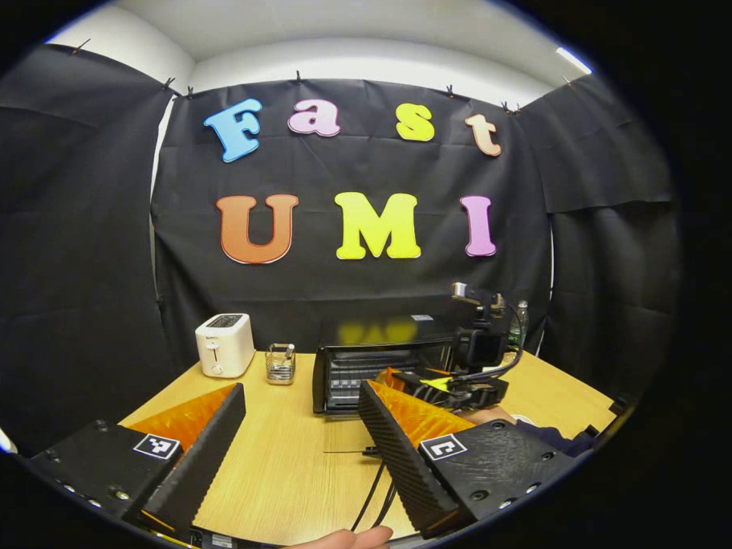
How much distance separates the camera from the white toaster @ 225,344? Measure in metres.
0.526
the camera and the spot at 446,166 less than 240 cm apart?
Yes
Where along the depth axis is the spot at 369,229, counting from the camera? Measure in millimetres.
930
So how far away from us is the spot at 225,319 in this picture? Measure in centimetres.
62.3
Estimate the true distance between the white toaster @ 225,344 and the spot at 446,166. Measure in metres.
1.080
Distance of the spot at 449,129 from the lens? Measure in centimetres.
95.6
